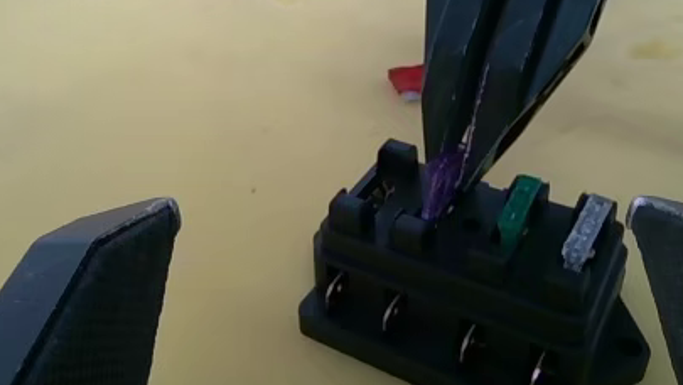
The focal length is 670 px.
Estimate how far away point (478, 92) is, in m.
0.143
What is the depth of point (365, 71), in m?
0.263
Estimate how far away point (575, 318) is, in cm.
12.9
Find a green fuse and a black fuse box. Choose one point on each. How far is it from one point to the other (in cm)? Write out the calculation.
Green fuse: at (527, 188), depth ~ 13.9 cm
Black fuse box: at (466, 306), depth ~ 13.8 cm
Difference across the image ~ 2.8 cm
Depth difference = 13.9 - 13.8 = 0.1 cm
Distance = sqrt(difference across the image**2 + depth difference**2) = sqrt(2.8**2 + 0.1**2) = 2.8 cm
